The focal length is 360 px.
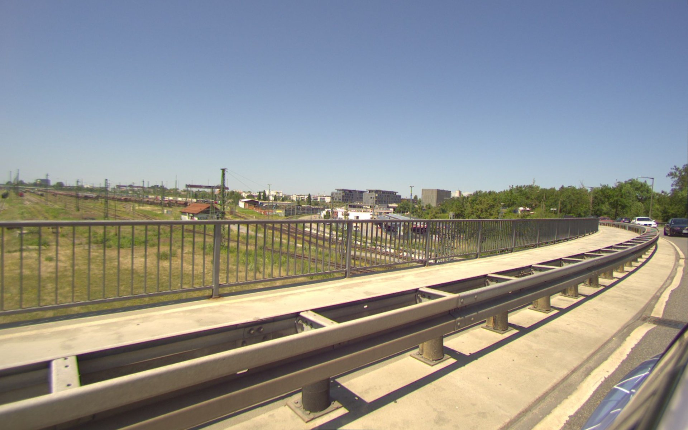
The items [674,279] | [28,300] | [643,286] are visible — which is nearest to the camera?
[643,286]

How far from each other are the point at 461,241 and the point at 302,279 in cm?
3484

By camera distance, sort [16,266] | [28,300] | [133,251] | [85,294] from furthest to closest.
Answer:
[133,251] > [16,266] > [85,294] > [28,300]

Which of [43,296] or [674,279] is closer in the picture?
[674,279]

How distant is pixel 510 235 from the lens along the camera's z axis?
35.0 feet

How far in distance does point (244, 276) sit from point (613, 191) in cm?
7316

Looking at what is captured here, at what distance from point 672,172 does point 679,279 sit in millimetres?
66354

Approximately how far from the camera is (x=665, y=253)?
12.6 meters

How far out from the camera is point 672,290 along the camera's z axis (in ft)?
22.3

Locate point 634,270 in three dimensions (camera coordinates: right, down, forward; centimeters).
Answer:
(715, 140, 863)

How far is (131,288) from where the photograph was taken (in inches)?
1415

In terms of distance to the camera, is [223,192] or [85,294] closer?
[85,294]

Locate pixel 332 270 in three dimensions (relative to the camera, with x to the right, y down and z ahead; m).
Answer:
(-0.88, 7.39, 46.30)

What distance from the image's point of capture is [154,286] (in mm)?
37004

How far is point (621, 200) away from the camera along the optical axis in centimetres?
7001

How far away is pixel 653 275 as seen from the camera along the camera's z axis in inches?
321

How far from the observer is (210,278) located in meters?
41.6

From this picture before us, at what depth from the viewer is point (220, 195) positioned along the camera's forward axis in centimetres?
6134

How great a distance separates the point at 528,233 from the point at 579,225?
7.58 meters

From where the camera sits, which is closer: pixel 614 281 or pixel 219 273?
pixel 614 281

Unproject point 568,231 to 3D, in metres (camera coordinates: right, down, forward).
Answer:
(9.97, 0.87, 15.49)

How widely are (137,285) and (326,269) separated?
68.8 ft

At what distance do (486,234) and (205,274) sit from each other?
39.9 meters
